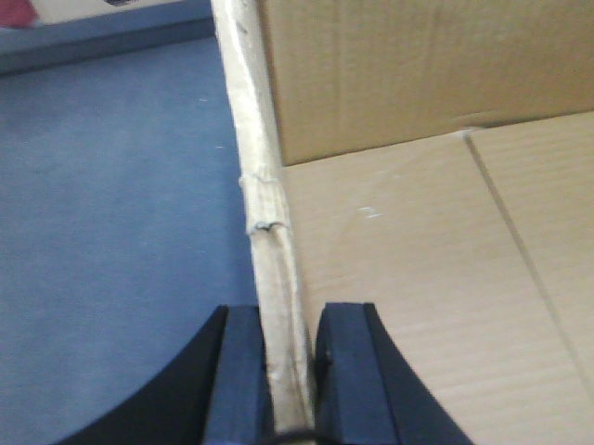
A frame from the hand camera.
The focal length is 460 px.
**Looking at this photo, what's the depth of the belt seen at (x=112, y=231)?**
I'd say 58.9 centimeters.

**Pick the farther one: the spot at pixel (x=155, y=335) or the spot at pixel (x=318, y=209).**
The spot at pixel (x=155, y=335) is the more distant one.

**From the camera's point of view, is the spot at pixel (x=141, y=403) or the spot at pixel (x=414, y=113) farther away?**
The spot at pixel (x=414, y=113) is farther.

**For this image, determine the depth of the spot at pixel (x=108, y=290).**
Roughly 53.2 centimeters.

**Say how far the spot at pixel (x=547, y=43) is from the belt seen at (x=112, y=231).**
Somewhere around 51.0 centimeters.

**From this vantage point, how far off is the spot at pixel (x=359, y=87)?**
I'd estimate 28.7 centimeters.

